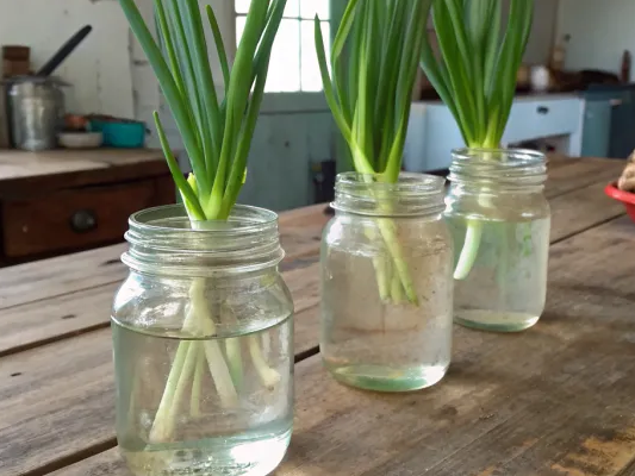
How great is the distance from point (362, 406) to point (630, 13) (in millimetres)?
6033

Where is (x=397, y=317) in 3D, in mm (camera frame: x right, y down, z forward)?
(68, 67, 676)

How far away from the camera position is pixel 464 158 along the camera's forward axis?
2.69 ft

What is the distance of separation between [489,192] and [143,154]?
1.74 metres

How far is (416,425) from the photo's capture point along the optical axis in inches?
24.5

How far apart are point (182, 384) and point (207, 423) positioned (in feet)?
0.10

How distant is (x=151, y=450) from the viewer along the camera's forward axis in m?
0.53

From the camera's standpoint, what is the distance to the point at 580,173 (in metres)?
2.01

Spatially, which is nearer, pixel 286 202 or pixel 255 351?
pixel 255 351

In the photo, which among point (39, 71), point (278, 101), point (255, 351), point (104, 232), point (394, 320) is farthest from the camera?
point (278, 101)

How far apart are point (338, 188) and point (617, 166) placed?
5.50ft

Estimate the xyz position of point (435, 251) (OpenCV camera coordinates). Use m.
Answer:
(0.10, 0.01, 0.68)

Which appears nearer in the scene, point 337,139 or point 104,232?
point 104,232

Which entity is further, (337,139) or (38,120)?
(337,139)

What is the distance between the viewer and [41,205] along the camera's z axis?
2.01 m

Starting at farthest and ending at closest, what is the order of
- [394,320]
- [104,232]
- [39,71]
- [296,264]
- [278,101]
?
[278,101] → [39,71] → [104,232] → [296,264] → [394,320]

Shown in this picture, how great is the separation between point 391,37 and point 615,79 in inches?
220

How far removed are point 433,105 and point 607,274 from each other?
3.06 m

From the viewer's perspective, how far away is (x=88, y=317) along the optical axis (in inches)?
35.1

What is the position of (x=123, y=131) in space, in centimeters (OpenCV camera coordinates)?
(-63, -35, 257)

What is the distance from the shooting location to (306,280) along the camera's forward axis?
1.05 m

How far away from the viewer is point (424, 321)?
679 millimetres

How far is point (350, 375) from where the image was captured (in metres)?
0.70
